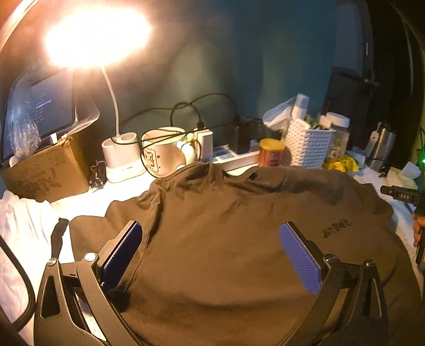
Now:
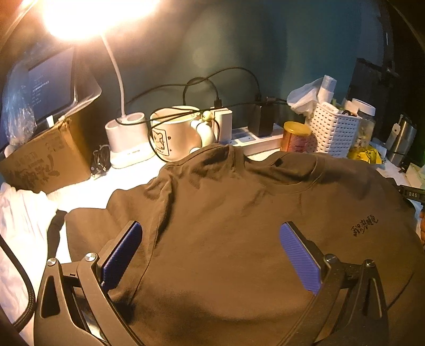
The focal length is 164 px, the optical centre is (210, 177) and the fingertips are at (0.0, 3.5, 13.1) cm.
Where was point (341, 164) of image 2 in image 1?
[312, 175]
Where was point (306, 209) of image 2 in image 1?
[277, 216]
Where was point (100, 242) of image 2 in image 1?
[101, 243]
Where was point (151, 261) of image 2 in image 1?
[143, 258]
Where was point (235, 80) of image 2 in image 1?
[215, 104]
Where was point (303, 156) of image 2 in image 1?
[275, 170]
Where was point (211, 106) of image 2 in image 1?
[195, 127]
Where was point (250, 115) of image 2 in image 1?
[229, 135]
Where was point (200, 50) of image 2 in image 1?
[185, 78]
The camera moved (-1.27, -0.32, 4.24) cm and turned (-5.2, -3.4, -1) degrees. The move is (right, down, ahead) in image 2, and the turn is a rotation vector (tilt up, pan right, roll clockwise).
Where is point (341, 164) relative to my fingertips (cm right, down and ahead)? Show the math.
Same point in image 1: (312, 175)
Lens distortion: too large to triangulate
Depth by eye ≈ 21.2 cm
Right of the camera ≈ 22.2 cm
Down from the camera ≈ -2.1 cm
From the fingertips = (right, down, depth) - fingertips = (22.2, -2.1, 21.2) - (0.0, 3.5, 13.1) = (22.2, -5.6, 8.1) cm
Between the fingers? no
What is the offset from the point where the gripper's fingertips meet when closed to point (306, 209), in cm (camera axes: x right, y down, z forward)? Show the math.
Same point in image 1: (277, 216)
Lens distortion: too large to triangulate
Depth by eye ≈ 19.6 cm
Right of the camera ≈ 13.3 cm
Down from the camera ≈ 4.5 cm
From the fingertips = (right, down, depth) - fingertips = (13.3, 4.5, 19.6) - (0.0, 3.5, 13.1) = (13.3, 1.0, 6.5) cm
Between the fingers? no
